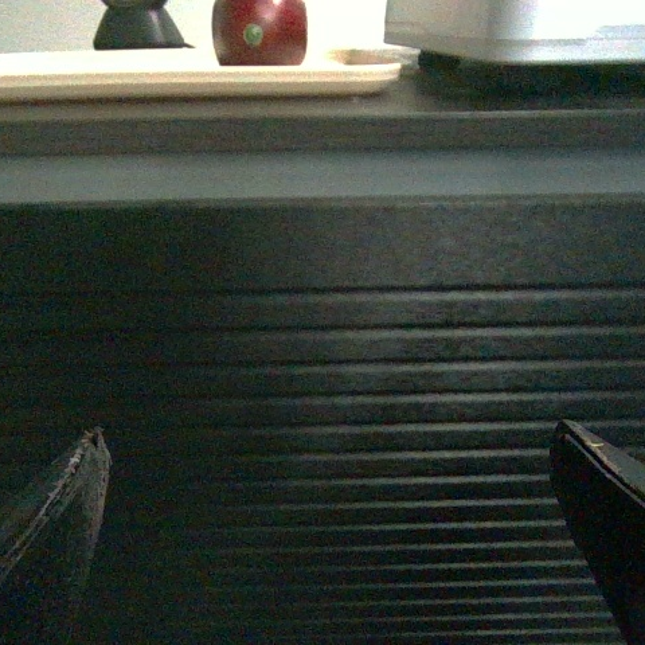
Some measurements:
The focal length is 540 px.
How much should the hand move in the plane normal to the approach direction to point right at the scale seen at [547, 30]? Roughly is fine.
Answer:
12 centimeters to the right and 7 centimeters up
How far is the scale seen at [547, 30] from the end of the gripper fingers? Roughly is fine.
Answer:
25 centimeters
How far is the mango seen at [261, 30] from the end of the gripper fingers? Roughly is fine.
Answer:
35 centimeters
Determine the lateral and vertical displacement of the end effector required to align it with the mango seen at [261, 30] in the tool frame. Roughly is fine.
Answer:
2 centimeters to the left and 6 centimeters up
